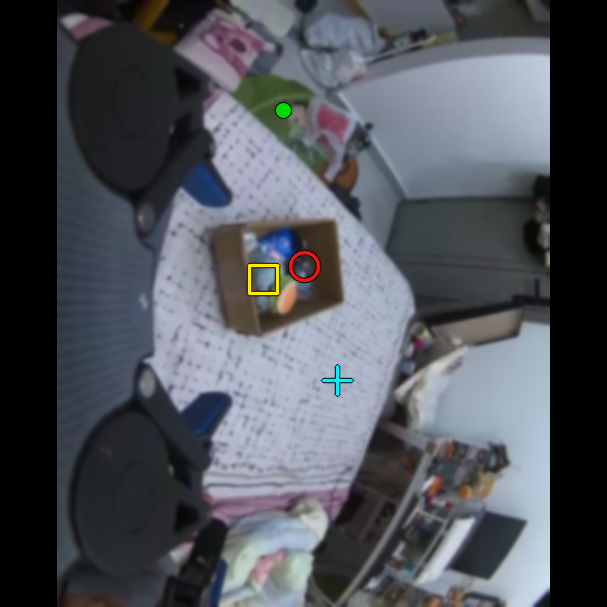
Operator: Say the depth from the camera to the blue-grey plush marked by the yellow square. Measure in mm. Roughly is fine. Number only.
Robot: 388
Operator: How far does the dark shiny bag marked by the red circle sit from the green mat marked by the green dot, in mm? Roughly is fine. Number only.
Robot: 915
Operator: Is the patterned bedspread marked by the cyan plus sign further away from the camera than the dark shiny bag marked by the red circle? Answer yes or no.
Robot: yes
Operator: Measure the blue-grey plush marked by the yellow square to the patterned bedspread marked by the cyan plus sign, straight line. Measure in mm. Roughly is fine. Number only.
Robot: 386
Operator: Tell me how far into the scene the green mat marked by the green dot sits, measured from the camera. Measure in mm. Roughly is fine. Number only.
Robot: 1016
